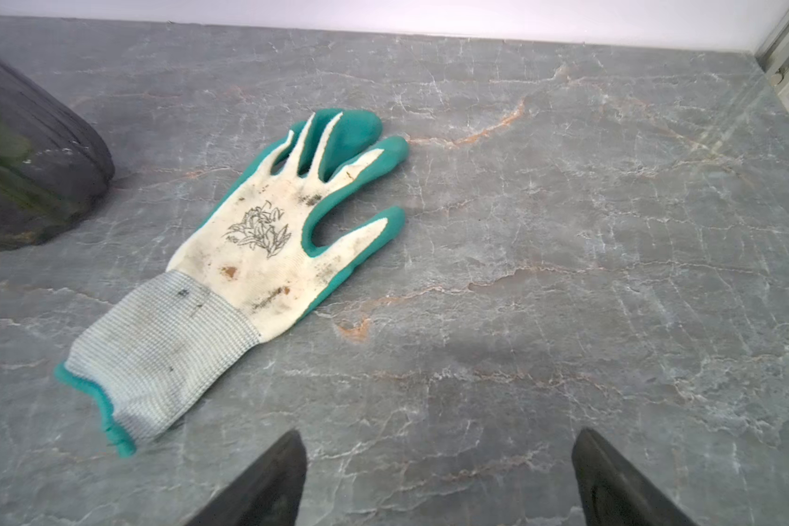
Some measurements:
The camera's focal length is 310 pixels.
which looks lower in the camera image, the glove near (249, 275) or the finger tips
The finger tips are lower in the camera image.
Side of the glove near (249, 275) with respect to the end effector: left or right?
Should be left.
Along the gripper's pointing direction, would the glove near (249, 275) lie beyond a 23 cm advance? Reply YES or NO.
NO
